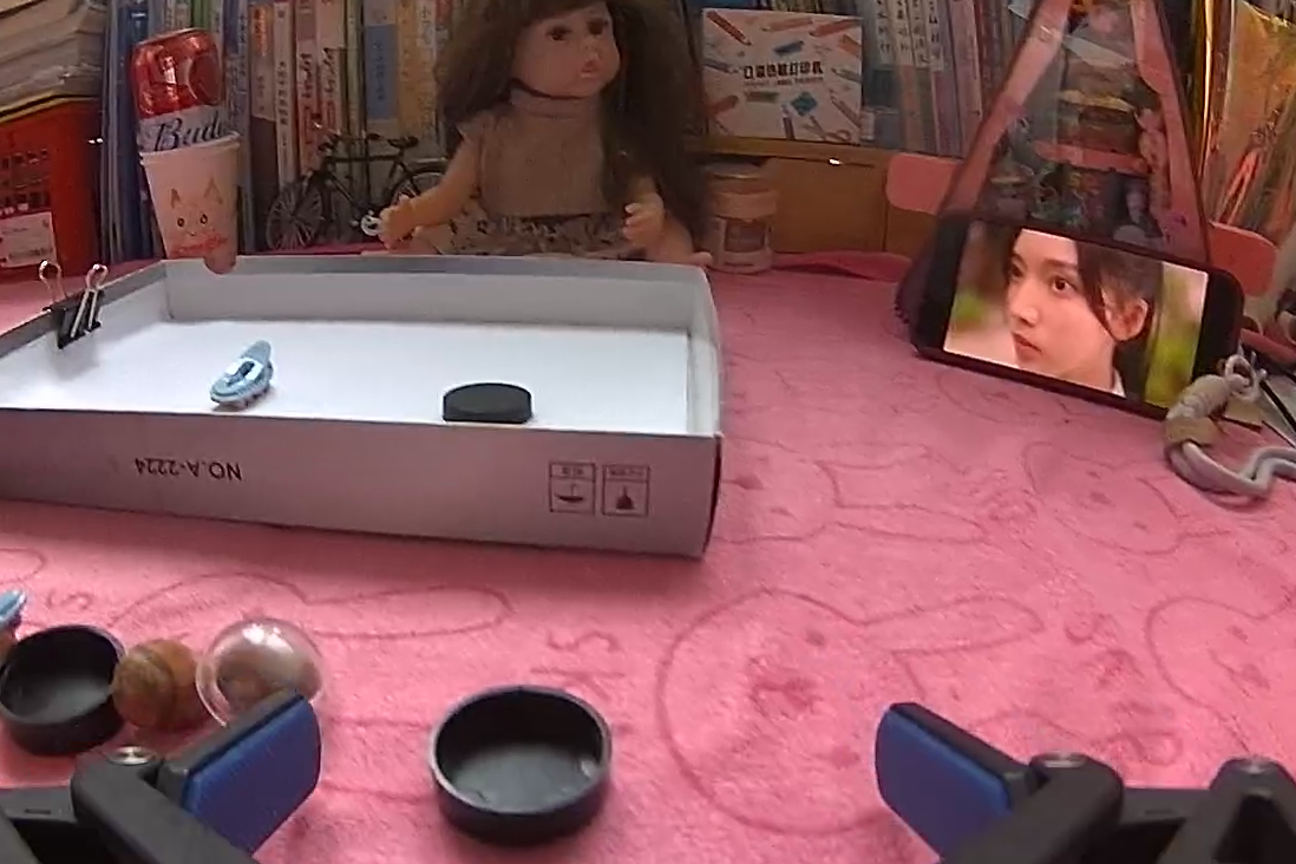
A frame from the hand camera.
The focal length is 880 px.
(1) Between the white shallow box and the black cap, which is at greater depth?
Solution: The white shallow box.
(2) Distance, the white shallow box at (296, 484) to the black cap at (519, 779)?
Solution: 12.2 centimeters.
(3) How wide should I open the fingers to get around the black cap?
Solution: 3.4 centimeters.
